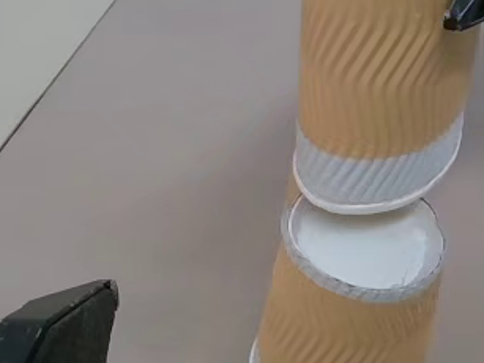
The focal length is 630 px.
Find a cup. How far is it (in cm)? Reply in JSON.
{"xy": [341, 348], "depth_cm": 19.2}
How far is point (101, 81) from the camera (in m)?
0.386
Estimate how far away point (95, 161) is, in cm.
33.5
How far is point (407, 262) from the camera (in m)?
0.184
